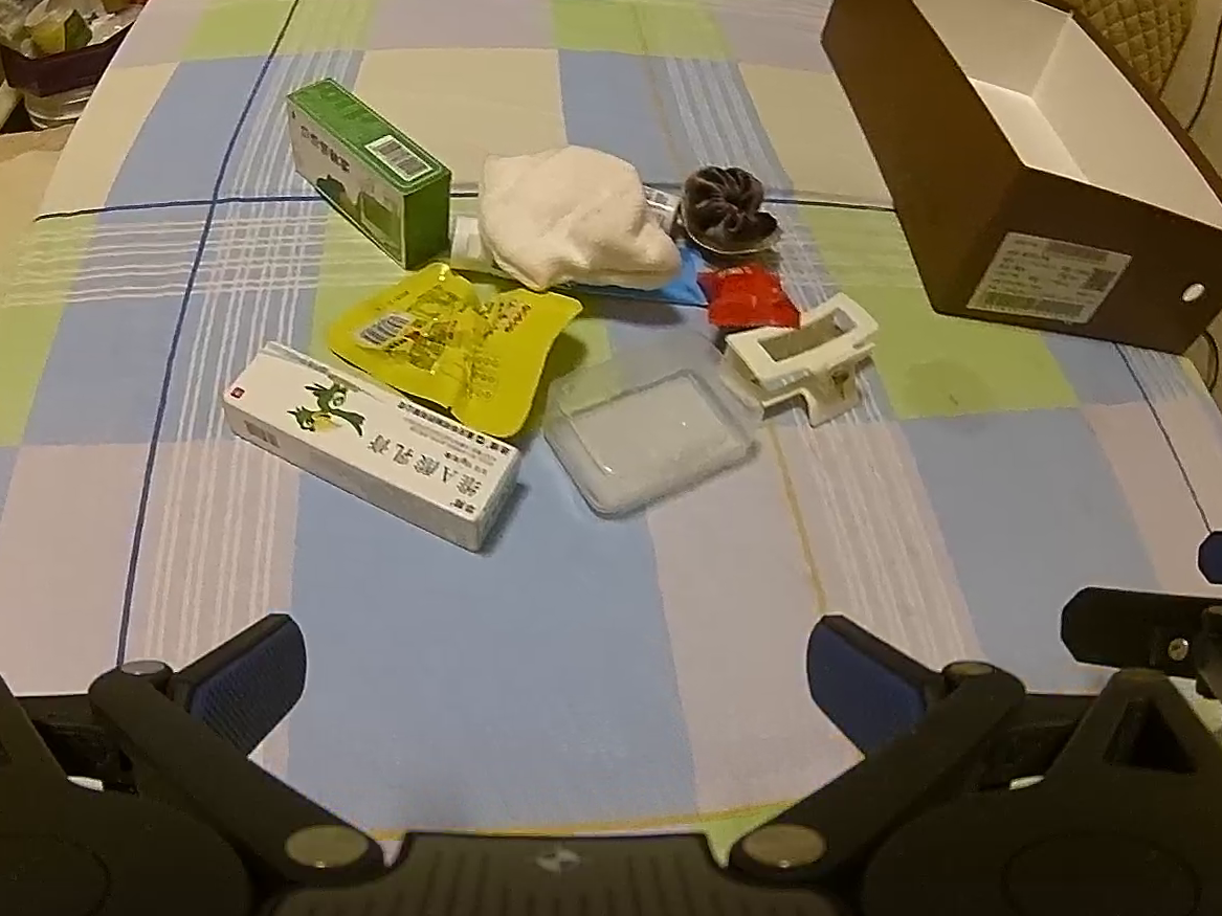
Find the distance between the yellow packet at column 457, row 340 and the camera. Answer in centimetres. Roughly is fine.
36cm
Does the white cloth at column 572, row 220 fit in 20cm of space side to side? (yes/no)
yes
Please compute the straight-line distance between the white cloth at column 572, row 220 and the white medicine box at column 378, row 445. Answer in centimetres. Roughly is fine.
15cm
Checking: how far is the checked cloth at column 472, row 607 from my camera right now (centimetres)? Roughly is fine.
30cm
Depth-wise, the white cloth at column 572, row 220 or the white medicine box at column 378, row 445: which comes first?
the white medicine box
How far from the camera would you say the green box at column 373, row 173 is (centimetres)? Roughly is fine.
37cm
